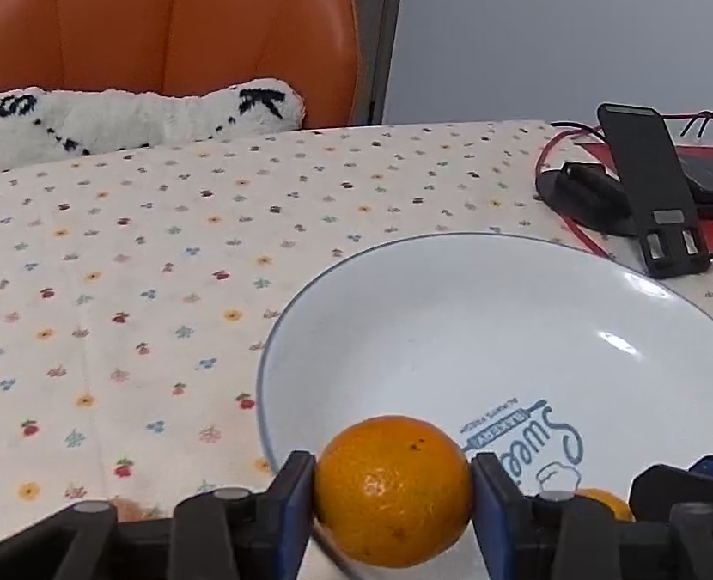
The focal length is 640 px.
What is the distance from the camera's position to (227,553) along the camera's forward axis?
83mm

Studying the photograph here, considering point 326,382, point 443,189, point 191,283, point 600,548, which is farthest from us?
point 443,189

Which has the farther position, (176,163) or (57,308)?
(176,163)

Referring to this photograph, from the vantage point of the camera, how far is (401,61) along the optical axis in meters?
1.721

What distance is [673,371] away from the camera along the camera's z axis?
255 mm

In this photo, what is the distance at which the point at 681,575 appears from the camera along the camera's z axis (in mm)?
78

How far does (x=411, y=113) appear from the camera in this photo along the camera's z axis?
1718mm

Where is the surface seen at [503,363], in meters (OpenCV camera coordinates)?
(0.063, 0.032, 0.268)

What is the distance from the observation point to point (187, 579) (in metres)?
0.075

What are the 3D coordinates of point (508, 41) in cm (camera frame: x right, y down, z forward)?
(32.3, -54.2, 128.7)

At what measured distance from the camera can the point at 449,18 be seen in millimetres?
1464

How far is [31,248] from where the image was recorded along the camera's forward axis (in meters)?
0.316

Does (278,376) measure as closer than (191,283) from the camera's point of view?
Yes

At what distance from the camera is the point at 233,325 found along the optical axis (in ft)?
0.929

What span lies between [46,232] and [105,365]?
122 millimetres

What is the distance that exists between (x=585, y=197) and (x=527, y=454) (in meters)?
0.238

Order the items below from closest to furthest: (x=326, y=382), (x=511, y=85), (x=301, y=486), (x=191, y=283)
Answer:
(x=301, y=486) < (x=326, y=382) < (x=191, y=283) < (x=511, y=85)

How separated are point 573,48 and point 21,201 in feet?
3.484

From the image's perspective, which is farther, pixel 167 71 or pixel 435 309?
pixel 167 71

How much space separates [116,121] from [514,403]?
53.1 cm

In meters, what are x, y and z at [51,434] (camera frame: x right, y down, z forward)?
(-0.118, 0.054, 0.221)

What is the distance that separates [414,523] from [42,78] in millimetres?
721

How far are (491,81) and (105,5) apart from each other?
94.2cm
